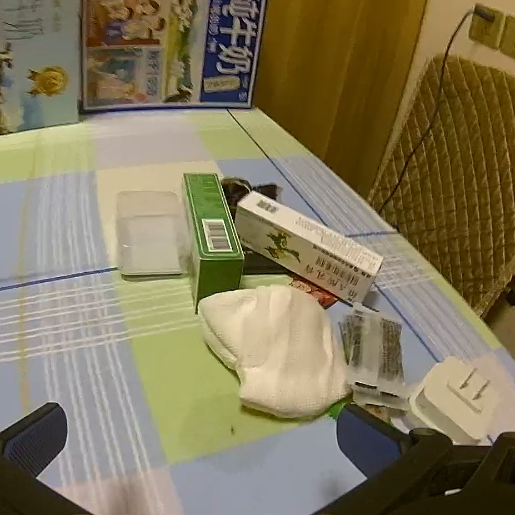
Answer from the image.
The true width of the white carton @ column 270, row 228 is 4.6cm.
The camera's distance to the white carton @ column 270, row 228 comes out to 33.2cm.
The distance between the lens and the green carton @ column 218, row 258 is 27.5cm.
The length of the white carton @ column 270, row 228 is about 12.5cm.
